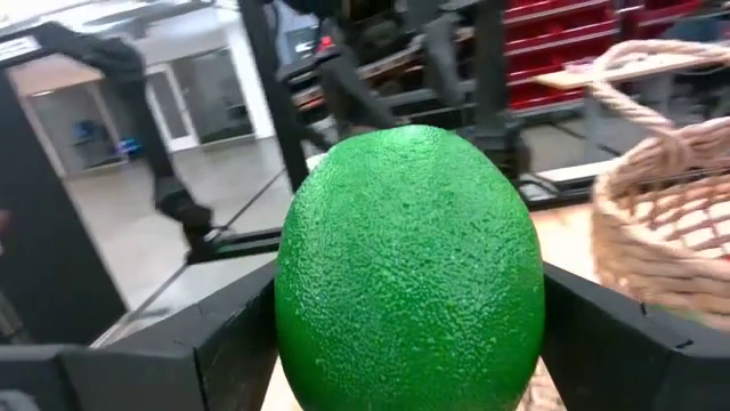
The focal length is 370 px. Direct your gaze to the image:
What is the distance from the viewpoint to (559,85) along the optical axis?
225.0 centimetres

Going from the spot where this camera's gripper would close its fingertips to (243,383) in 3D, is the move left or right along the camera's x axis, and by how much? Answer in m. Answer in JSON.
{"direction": "left", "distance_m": 0.036}

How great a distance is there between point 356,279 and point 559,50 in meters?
4.190

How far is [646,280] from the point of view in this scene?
189mm

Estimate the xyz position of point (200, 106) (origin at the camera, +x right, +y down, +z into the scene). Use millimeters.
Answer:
(-2322, -1403, 5117)

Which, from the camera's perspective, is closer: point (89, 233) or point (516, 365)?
point (516, 365)

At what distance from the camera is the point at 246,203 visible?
3548 mm

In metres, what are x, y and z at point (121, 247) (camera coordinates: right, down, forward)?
(-2.209, 0.355, 3.296)

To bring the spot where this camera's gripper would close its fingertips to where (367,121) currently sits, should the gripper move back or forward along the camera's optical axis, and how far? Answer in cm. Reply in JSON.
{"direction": "forward", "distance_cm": 18.7}

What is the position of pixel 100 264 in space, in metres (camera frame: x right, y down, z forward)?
(-1.495, 0.318, 2.057)

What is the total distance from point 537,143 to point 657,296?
3.775 meters

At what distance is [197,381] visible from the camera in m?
0.059

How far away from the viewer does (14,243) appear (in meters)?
1.655

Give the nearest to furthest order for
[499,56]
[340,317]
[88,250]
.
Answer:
[340,317] → [499,56] → [88,250]

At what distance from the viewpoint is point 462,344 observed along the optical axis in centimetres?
7.1

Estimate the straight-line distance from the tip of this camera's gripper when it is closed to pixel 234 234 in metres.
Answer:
0.710

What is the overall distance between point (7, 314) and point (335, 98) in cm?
208.0

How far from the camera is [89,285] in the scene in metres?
1.971

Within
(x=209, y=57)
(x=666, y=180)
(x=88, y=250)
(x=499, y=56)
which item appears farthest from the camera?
(x=209, y=57)

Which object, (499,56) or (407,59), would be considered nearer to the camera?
(407,59)

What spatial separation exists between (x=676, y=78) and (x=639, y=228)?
3222mm

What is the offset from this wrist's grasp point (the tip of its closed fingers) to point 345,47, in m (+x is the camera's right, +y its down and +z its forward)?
(-0.029, -0.151, 0.197)

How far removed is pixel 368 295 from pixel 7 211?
2255mm

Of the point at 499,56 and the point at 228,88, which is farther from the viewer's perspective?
the point at 228,88

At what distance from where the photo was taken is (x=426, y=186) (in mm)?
79

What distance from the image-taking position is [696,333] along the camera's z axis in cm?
6.2

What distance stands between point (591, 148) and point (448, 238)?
10.025 ft
